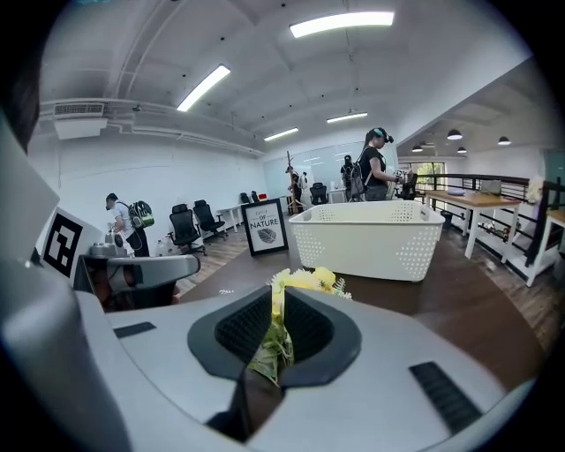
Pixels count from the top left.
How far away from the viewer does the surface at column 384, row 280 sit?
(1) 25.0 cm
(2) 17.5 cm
(1)
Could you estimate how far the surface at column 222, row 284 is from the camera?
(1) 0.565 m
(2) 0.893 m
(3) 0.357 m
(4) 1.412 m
(3)
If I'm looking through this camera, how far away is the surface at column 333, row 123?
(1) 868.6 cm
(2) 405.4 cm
(2)
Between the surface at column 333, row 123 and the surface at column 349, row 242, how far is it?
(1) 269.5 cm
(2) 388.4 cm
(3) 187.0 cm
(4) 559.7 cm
(4)
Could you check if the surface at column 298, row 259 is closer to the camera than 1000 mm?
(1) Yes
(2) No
(1)
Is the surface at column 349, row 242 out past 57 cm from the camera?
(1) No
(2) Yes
(1)
